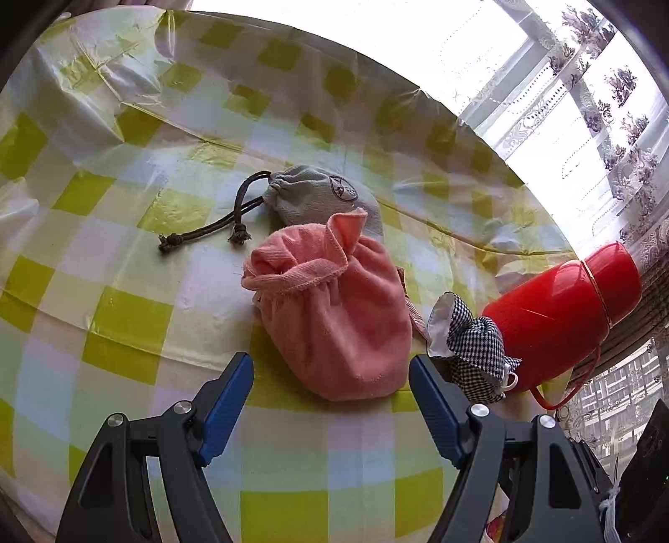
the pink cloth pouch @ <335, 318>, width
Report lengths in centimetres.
9.4 centimetres.

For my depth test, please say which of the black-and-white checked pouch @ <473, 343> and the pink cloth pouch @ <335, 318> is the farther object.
The black-and-white checked pouch.

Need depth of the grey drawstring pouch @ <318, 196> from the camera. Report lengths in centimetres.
21.1 centimetres.

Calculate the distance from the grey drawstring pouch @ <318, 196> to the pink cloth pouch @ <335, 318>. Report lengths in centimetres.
11.4 centimetres.

